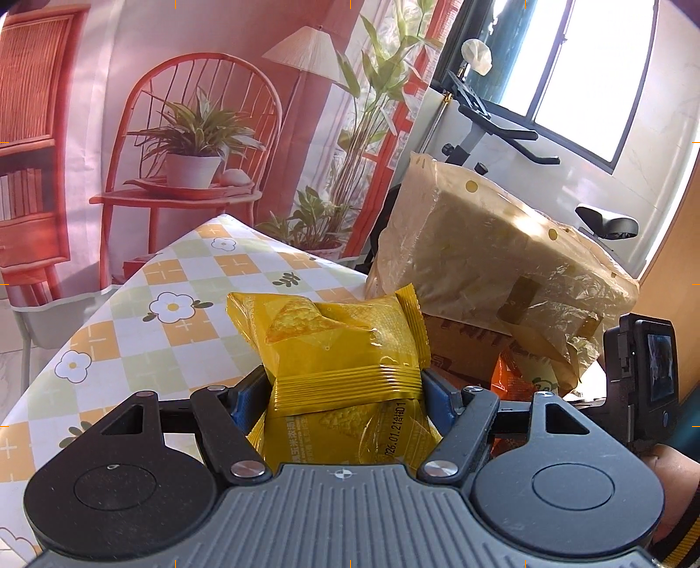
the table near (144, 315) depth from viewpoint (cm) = 31.3
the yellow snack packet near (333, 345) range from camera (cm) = 12.5
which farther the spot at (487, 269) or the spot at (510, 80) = spot at (510, 80)
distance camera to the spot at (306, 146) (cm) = 83.3
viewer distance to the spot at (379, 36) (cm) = 70.4
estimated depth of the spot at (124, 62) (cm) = 40.4
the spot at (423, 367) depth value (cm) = 13.9
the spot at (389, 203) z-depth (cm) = 143.1
